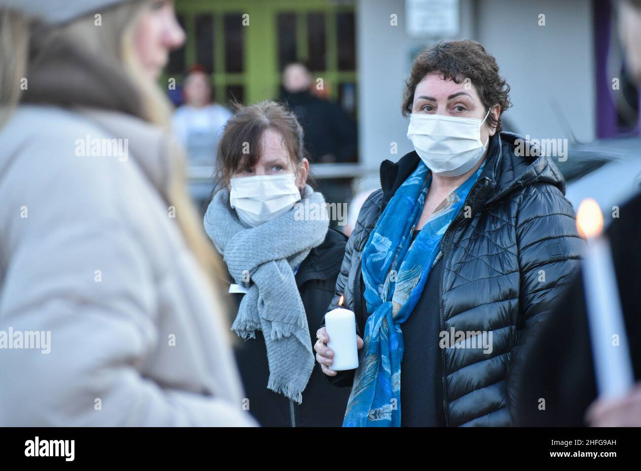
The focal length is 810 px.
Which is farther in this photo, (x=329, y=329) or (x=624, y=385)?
(x=329, y=329)

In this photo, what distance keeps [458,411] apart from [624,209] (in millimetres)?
962

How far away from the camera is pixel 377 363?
2420 mm

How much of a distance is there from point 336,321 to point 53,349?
1018 mm

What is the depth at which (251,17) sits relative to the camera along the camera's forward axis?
794 cm

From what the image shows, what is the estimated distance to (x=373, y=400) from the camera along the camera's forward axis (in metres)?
2.39

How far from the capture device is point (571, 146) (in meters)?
4.60

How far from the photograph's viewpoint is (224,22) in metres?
7.93

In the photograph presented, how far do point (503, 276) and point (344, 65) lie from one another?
6084 mm

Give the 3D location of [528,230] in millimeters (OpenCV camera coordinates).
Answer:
(586, -13, 2281)

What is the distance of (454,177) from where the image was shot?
2518mm

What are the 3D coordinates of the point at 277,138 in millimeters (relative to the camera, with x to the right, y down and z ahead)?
(-146, -329, 2750)

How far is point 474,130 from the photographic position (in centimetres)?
246

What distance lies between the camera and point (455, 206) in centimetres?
239

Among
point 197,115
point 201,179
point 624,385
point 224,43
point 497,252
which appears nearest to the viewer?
point 624,385

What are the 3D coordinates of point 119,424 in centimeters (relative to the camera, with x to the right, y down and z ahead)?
(-37, 35, 150)

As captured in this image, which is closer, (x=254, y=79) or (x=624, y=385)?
(x=624, y=385)

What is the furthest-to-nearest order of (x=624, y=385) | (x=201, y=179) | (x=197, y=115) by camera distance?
(x=197, y=115) → (x=201, y=179) → (x=624, y=385)

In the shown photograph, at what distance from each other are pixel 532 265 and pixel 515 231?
115mm

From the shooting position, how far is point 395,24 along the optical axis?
6910 mm

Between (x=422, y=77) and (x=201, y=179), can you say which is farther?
(x=201, y=179)

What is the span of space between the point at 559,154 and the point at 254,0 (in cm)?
447

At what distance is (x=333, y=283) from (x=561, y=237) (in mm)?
814
